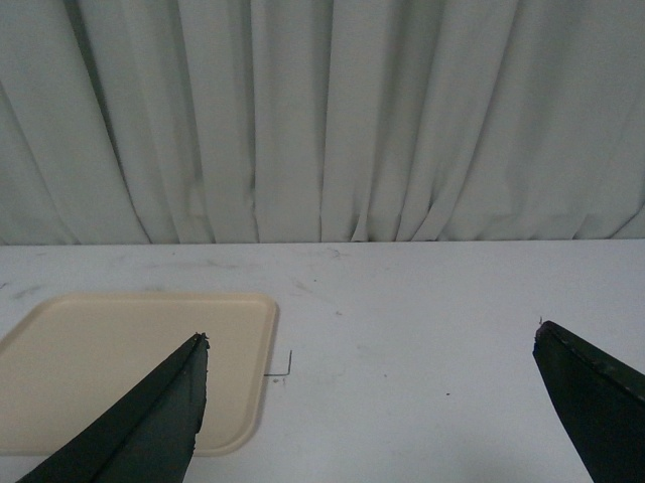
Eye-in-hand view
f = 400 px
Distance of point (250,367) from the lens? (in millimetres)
I'd say 428 millimetres.

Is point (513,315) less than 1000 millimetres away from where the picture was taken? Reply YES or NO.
YES.

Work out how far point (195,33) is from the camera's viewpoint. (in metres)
Depth: 0.451 metres.

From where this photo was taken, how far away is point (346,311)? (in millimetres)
It's about 511 millimetres away.

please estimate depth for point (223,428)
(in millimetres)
Estimated at 365 millimetres.

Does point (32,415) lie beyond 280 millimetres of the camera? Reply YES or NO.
YES.

